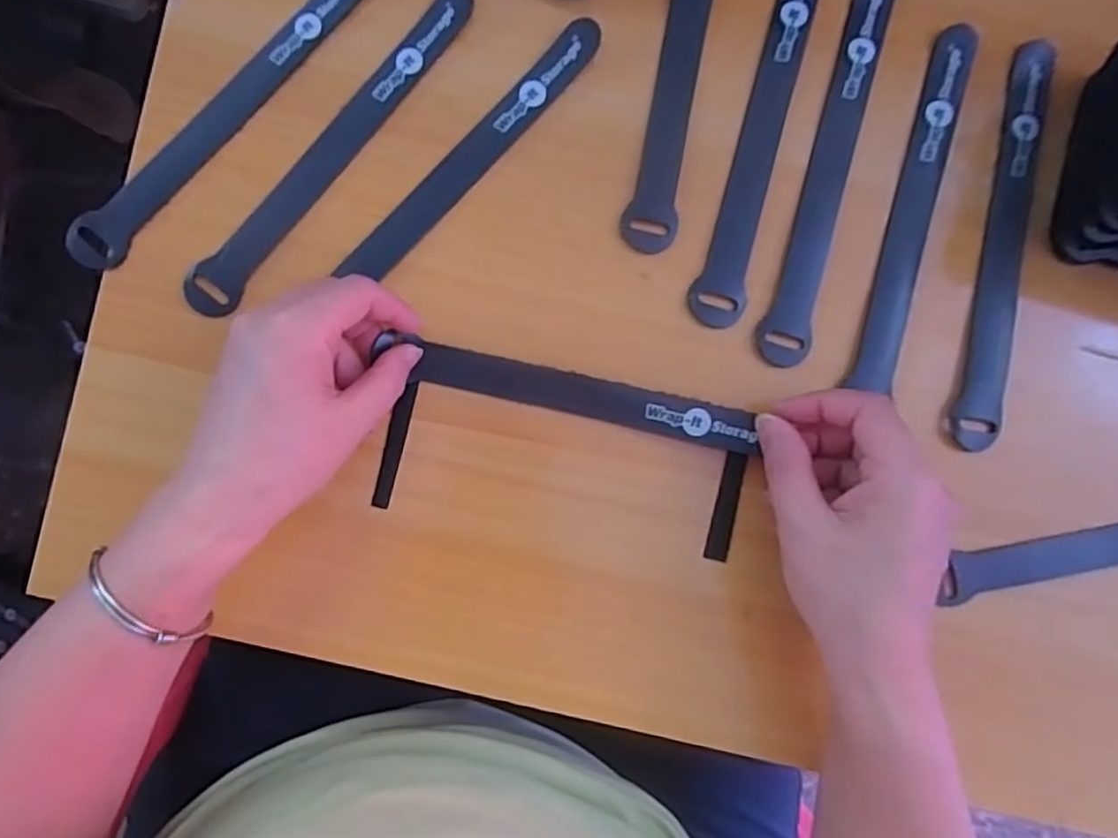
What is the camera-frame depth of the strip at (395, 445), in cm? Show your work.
Edge pixels: (410, 382), (378, 508)
Physical size parallel to the image plane ≈ 6.3 cm
Size in pixels = √((410 − 378)² + (508 − 382)²) = 130 px
Focal length ≈ 690 px
Distance = focal length × physical size / size in pixels = 690 × 6.3 / 130 = 33.4 cm
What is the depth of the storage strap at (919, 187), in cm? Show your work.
Edge pixels: (964, 25), (865, 391)
Physical size parallel to the image plane ≈ 19.1 cm
Size in pixels = √((964 − 865)² + (391 − 25)²) = 379 px
Distance = focal length × physical size / size in pixels = 690 × 19.1 / 379 = 34.8 cm
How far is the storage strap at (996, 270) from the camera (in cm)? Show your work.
Edge pixels: (1032, 40), (969, 452)
Physical size parallel to the image plane ≈ 20.1 cm
Size in pixels = √((1032 − 969)² + (452 − 40)²) = 417 px
Distance = focal length × physical size / size in pixels = 690 × 20.1 / 417 = 33.3 cm
